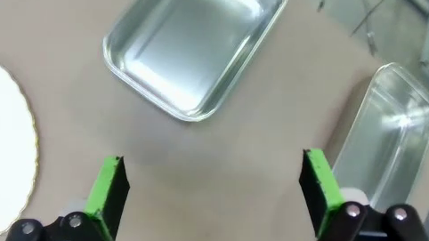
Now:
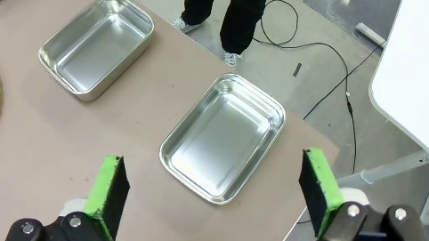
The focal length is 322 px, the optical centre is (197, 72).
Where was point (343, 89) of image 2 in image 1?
[365, 28]
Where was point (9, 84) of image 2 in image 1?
[40, 100]
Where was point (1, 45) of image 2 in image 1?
[12, 30]
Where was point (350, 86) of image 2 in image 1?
[372, 26]
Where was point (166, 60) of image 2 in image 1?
[292, 39]
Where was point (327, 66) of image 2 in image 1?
[349, 3]
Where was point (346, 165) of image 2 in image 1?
hidden
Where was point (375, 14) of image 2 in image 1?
out of view
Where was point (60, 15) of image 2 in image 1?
out of view
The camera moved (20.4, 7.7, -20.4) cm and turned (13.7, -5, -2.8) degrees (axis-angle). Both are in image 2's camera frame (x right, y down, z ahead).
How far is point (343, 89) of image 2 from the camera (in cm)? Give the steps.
In image 1: (365, 28)
Lens distortion: too large to triangulate
Depth by eye ≈ 160.4 cm
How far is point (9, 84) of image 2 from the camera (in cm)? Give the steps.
In image 1: (40, 100)
Lens distortion: too large to triangulate
Depth by eye ≈ 52.4 cm
